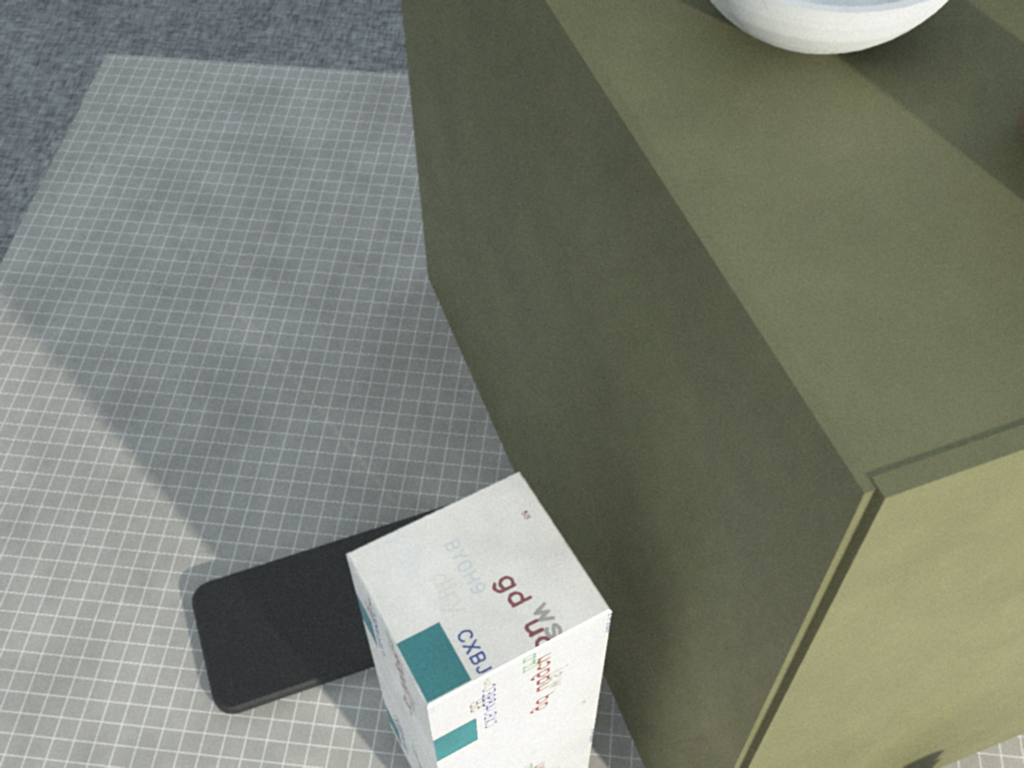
| closest to lens, the box located at <484, 634> or the surface at <430, 226> | the box located at <484, 634> |
| depth of the surface at <378, 640> | 45.6 centimetres |
| the surface at <345, 370> observed depth | 71.9 centimetres |
